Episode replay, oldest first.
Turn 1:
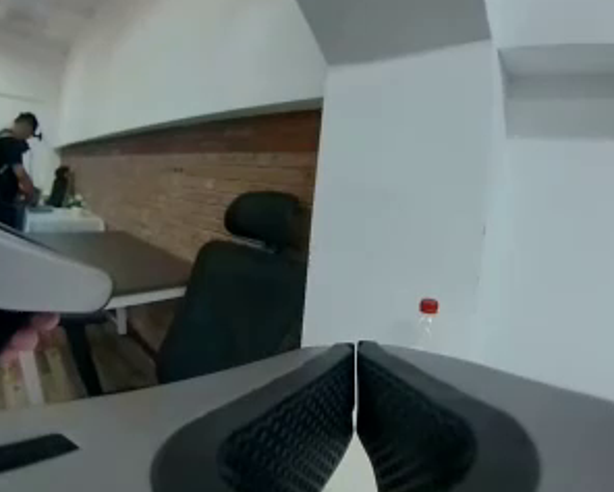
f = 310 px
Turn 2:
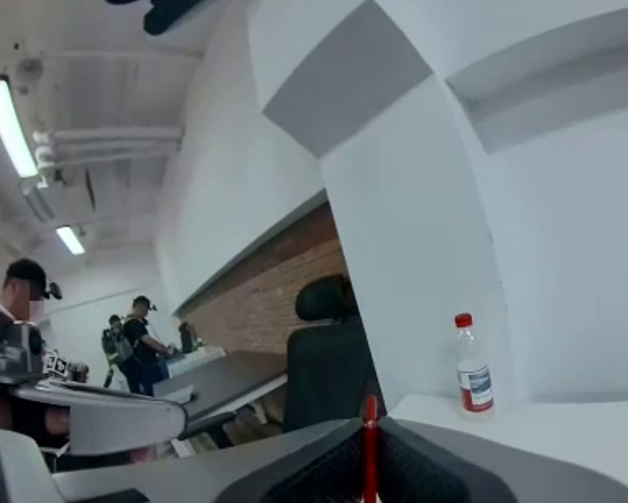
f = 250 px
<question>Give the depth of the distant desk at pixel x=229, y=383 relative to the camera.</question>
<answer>1158 millimeters</answer>
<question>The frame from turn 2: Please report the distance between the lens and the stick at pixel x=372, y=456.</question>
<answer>80 millimeters</answer>
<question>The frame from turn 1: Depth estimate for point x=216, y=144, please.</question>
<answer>1276 millimeters</answer>
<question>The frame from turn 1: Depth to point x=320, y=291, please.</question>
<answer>731 millimeters</answer>
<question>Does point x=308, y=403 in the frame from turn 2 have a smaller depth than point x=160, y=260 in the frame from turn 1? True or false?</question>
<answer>true</answer>
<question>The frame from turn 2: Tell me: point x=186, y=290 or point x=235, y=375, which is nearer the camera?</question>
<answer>point x=235, y=375</answer>
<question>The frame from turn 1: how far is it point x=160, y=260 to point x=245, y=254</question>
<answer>634 millimeters</answer>
